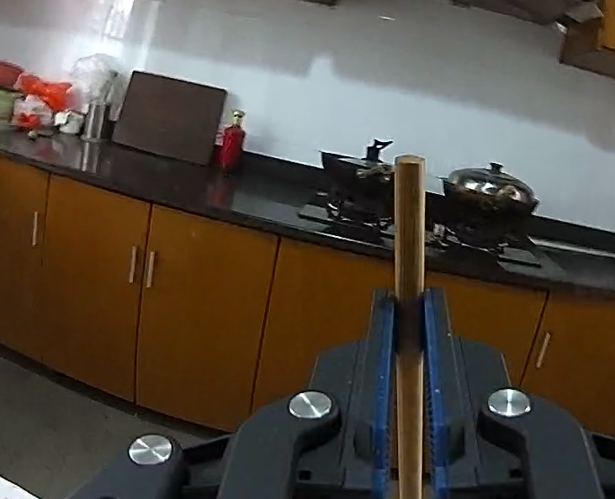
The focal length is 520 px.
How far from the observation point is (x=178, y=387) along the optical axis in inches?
60.84

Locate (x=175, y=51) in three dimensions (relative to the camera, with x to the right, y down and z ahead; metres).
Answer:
(-0.544, -0.749, 1.893)

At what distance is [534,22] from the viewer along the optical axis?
1.681 meters

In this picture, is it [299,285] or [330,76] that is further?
[330,76]

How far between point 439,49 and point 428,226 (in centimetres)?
70.6

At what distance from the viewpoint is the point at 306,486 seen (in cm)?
6.8

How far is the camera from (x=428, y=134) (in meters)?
1.825

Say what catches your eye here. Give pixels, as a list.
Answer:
- wooden chopstick (410, 384)

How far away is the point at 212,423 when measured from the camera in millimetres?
1563

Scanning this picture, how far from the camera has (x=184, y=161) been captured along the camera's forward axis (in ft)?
6.166

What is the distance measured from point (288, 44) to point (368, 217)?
30.23 inches

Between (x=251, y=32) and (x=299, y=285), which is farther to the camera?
(x=251, y=32)

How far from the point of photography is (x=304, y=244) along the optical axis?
4.542 ft

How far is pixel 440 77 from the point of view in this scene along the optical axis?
1777 millimetres

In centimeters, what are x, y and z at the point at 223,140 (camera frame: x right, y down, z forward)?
(-31.5, -38.8, 186.2)

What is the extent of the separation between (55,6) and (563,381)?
2.448 metres

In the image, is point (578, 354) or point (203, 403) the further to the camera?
point (203, 403)

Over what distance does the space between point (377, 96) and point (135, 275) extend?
3.450 feet
